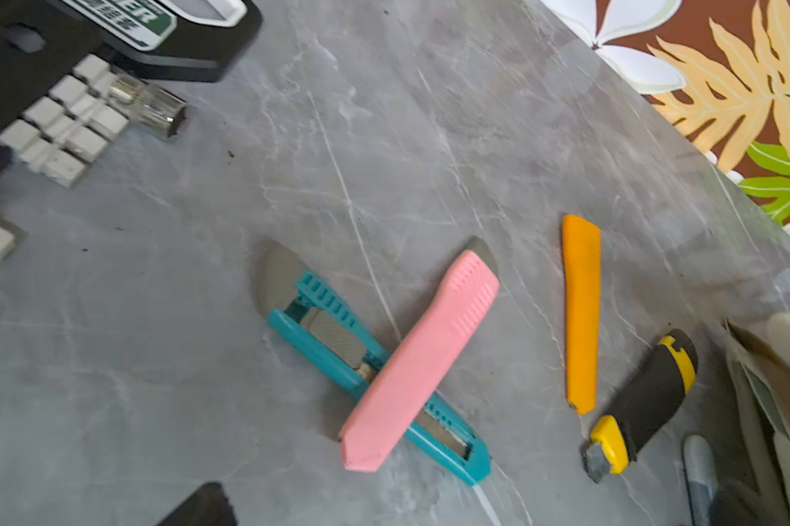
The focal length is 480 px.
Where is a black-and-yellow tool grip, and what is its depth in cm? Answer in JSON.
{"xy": [651, 397], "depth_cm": 35.4}
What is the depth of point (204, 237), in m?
0.236
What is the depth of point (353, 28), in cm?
34.6
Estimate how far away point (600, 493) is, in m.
0.314
